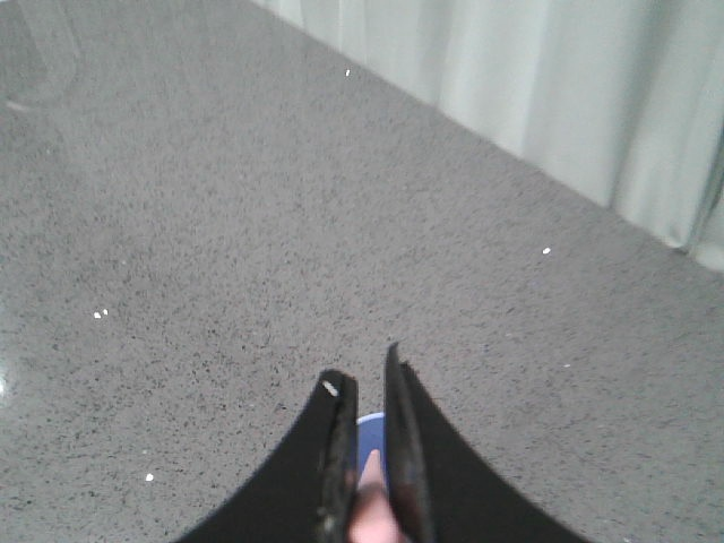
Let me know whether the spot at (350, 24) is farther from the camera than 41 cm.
yes
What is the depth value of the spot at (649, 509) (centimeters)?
39.4 cm
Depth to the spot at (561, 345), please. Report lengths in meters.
0.484 m
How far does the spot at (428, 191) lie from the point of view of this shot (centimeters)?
61.2 cm
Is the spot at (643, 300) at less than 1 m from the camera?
yes
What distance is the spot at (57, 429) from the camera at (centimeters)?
41.9 cm
